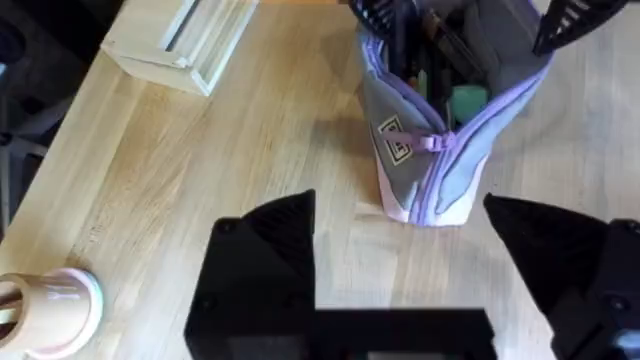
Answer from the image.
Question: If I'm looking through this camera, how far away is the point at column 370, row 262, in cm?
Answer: 32.1cm.

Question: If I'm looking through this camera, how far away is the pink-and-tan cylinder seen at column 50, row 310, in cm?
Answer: 29.7cm.

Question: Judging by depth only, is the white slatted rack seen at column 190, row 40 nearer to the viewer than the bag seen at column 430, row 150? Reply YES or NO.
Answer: NO.

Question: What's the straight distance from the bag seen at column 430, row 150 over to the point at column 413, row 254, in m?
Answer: 0.103m.

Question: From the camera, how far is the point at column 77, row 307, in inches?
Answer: 12.6in.

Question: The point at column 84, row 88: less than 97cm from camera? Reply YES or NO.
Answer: YES.

